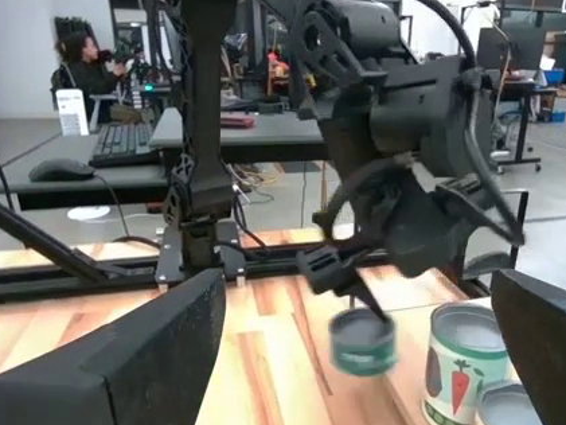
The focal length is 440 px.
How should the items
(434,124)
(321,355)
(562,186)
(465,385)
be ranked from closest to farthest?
(434,124) → (465,385) → (321,355) → (562,186)

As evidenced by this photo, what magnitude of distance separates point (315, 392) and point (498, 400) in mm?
200

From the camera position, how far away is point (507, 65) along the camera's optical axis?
350.3cm

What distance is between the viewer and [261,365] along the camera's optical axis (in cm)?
48.0

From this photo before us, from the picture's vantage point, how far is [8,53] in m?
5.379

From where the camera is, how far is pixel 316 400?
1.398 ft

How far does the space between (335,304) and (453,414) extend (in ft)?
0.919

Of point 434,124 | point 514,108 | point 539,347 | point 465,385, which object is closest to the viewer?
point 539,347

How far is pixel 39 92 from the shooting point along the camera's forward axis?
18.213 ft

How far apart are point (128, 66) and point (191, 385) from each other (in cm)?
401.4

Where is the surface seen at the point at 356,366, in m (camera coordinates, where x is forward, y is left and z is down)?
(0.390, -0.068, 0.139)

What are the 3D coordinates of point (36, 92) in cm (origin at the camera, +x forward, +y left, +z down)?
(554.9, 295.5, -146.0)

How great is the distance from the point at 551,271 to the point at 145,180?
228.9 cm

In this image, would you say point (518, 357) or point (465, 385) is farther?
point (465, 385)

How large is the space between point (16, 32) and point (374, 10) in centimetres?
618.7

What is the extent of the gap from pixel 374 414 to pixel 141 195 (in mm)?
721

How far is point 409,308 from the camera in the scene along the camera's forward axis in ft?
1.867

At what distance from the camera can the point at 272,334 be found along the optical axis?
1.743 ft

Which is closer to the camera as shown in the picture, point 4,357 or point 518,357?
point 518,357

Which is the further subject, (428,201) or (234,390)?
(234,390)

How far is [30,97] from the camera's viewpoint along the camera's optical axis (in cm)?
556.9

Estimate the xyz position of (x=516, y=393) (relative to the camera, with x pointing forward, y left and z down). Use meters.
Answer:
(0.284, -0.161, 0.124)

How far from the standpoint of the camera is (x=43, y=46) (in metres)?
5.367
